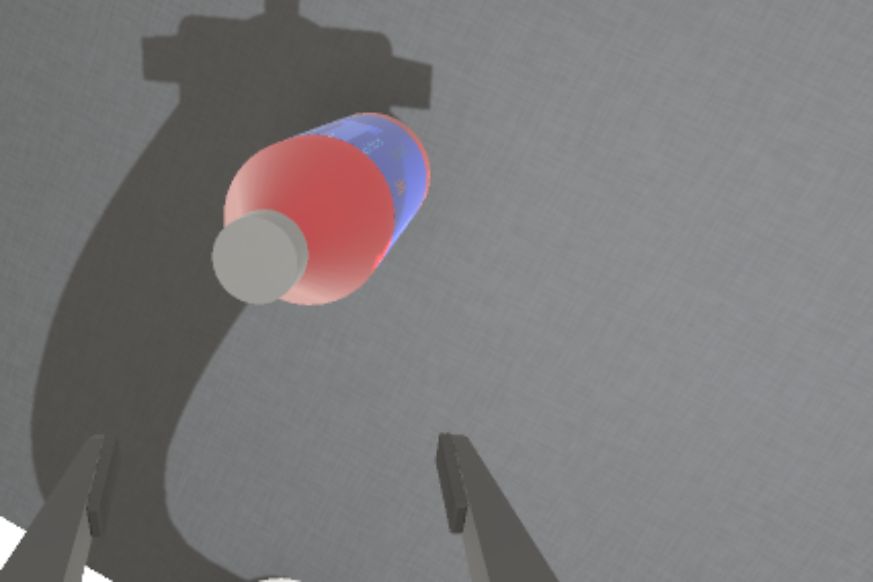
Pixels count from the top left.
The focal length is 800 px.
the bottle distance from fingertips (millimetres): 144
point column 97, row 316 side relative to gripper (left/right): left
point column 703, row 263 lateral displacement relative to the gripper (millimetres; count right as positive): 215
